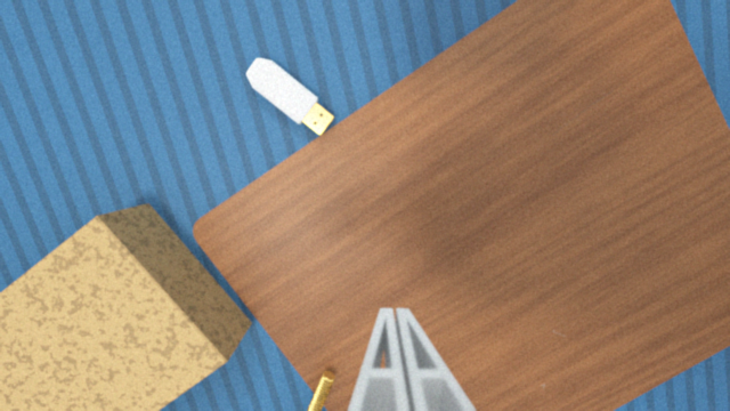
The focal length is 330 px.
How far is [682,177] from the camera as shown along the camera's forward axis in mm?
184

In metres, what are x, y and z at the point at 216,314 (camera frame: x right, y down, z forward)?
(-0.079, 0.058, 0.173)

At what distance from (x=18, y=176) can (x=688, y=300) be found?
393 mm

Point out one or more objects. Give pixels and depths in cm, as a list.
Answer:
- box [114, 321]: 15.4 cm
- USB stick [288, 95]: 16.7 cm

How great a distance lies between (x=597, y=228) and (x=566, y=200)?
0.026m

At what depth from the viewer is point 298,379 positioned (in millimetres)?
202

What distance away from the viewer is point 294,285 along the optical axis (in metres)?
0.191

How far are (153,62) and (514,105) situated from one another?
19.4cm

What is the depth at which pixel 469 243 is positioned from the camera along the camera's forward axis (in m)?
0.188

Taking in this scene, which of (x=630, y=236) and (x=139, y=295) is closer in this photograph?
(x=139, y=295)

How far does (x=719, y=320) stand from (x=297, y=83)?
0.284m

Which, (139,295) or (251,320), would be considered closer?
(139,295)

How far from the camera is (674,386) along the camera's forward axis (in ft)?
0.678

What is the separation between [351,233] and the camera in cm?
18.6

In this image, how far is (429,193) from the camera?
0.601 ft

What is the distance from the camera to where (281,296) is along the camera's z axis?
192mm

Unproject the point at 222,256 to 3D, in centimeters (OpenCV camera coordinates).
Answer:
(-8.2, 2.9, 18.8)

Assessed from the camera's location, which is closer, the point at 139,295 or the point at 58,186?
the point at 139,295
